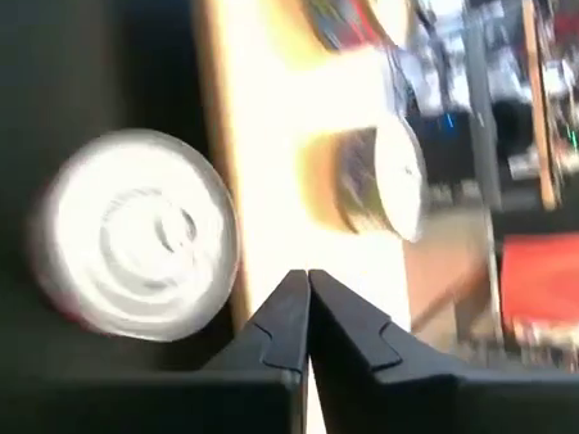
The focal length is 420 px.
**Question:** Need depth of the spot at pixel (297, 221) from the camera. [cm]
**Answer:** 24.2

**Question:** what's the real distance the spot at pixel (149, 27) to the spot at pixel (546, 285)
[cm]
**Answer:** 464.6

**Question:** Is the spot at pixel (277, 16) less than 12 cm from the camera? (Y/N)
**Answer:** N.

